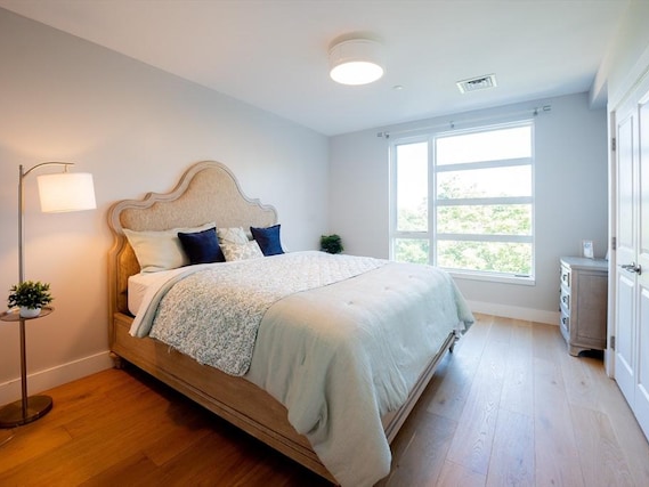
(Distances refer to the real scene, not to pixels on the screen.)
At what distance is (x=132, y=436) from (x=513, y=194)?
4312 mm

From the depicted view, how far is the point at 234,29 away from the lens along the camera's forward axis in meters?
2.17

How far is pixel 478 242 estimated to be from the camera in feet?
13.5

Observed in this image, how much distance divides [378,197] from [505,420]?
10.8 feet

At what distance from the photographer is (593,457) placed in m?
1.62

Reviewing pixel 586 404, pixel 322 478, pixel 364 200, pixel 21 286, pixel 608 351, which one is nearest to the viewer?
pixel 322 478

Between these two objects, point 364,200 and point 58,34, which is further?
point 364,200

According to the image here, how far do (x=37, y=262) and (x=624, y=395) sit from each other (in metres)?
4.01

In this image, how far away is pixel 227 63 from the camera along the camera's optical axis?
105 inches

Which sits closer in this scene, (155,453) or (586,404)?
(155,453)

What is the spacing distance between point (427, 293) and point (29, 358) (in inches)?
108

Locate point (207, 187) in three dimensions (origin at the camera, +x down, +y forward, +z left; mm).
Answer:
(-562, 3100, 1190)

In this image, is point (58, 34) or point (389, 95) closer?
point (58, 34)

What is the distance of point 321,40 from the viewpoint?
233 centimetres

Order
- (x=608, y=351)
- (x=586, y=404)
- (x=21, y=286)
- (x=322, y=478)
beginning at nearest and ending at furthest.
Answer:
(x=322, y=478), (x=21, y=286), (x=586, y=404), (x=608, y=351)

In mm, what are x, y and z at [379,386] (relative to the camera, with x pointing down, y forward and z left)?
(605, 1350, -227)

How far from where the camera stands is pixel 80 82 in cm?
225

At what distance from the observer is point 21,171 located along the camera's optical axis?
6.04 feet

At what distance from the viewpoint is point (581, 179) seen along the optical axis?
349 centimetres

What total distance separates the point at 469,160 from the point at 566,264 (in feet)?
5.56

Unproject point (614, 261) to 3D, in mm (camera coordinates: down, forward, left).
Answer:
(131, 2371, -2063)

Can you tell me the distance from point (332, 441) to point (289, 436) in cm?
28

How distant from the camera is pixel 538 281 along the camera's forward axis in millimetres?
3728
